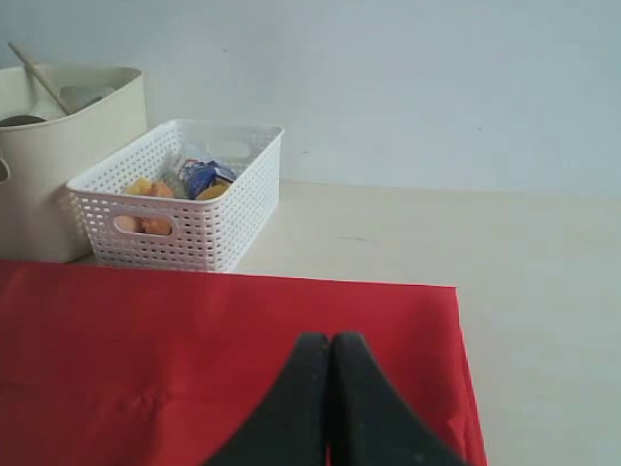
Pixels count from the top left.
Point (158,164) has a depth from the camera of 25.4 in.
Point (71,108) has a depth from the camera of 27.9 in.
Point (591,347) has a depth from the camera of 17.0 in.
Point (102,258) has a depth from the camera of 20.9 in.
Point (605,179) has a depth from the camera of 25.7 in.
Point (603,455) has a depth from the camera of 13.6 in.
